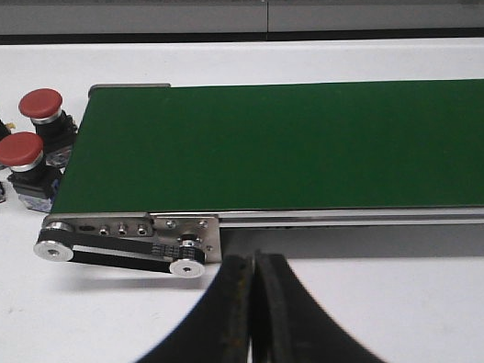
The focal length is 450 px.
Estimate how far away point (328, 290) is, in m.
0.38
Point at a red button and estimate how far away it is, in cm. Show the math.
Position in the image: (43, 102)
Edges: (19, 103), (61, 103)
Span in the image = 61 − 19 = 42 px
True span ≈ 3.7 cm
Depth = focal length × true span / span in the image = 450 × 3.7 / 42 = 39.6 cm
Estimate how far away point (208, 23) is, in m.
0.60
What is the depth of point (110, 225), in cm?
34.4
